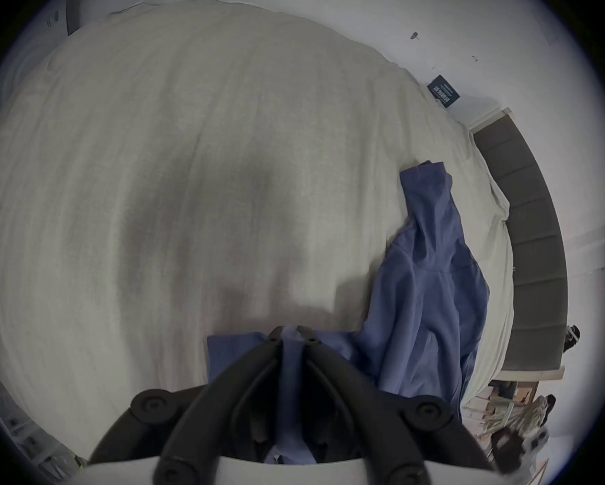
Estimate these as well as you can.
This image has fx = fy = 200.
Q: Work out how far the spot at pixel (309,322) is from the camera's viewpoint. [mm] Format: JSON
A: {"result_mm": 157}
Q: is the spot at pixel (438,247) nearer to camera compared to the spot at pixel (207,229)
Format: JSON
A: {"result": false}
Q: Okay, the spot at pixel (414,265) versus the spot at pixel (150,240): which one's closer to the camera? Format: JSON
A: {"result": "spot at pixel (150,240)"}
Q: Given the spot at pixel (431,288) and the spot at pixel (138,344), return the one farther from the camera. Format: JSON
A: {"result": "spot at pixel (431,288)"}
